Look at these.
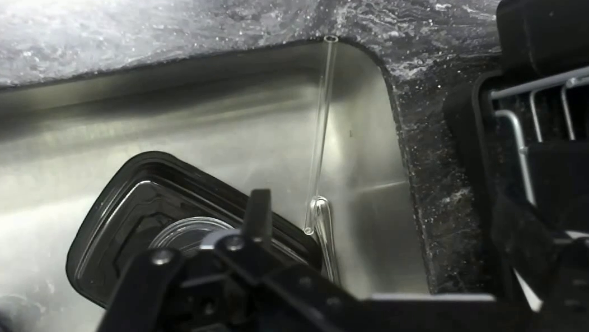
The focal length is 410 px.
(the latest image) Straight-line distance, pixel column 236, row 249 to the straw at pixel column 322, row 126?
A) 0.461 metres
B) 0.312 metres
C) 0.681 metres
B) 0.312 metres
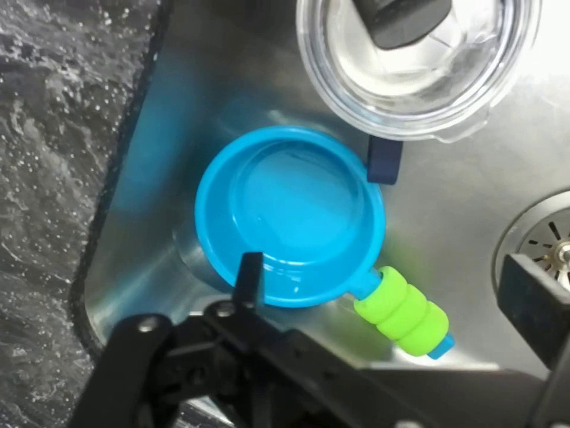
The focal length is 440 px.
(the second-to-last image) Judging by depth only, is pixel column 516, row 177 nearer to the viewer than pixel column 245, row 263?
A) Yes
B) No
B) No
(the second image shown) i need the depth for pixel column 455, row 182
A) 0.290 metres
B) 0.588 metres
A) 0.290 metres
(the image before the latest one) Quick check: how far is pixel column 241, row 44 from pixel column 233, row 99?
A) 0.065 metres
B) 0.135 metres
B) 0.135 metres
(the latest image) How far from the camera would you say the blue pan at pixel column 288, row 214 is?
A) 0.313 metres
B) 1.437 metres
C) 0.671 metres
A) 0.313 metres
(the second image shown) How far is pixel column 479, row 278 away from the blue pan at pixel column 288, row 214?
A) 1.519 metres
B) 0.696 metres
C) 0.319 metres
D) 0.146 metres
D) 0.146 metres
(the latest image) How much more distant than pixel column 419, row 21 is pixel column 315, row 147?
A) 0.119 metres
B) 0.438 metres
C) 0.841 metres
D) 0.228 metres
A) 0.119 metres
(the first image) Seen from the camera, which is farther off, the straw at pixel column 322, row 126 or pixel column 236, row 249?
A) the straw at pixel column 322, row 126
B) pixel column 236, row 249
A) the straw at pixel column 322, row 126
